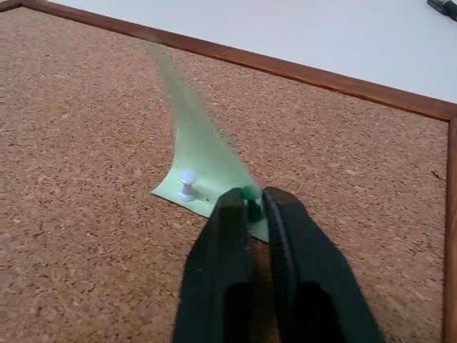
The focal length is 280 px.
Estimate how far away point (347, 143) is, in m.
0.14
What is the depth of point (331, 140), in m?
0.14
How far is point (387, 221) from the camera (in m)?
0.10
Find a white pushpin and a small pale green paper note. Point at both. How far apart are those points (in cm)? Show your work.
White pushpin: at (188, 176), depth ≈ 10.6 cm
Small pale green paper note: at (197, 153), depth ≈ 12.5 cm
Difference across the image ≈ 1.0 cm
Depth difference = 12.5 − 10.6 = 1.9 cm
Straight-line distance = √(difference across the image² + depth difference²) = √(1.0² + 1.9²) = 2.1 cm
